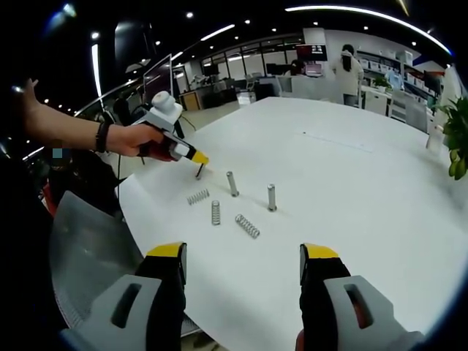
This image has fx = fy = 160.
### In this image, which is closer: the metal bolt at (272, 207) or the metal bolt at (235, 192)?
metal bolt at (272, 207)

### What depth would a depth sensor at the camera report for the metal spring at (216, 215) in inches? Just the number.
11.4

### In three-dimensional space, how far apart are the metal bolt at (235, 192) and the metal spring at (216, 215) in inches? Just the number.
2.5

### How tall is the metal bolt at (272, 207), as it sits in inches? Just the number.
2.2

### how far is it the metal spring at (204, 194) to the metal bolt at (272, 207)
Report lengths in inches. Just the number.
6.3

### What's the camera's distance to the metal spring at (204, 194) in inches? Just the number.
13.7

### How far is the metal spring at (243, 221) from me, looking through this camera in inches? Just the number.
10.4

